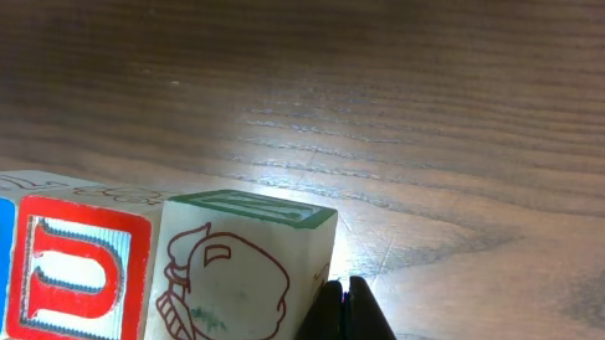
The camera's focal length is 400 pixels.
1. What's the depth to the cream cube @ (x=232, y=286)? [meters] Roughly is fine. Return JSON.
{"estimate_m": 0.07}
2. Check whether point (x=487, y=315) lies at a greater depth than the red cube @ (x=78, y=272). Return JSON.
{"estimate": true}
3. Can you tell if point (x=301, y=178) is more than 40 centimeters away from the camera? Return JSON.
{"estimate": false}
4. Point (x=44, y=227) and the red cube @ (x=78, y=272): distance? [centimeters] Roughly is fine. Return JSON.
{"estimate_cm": 1}
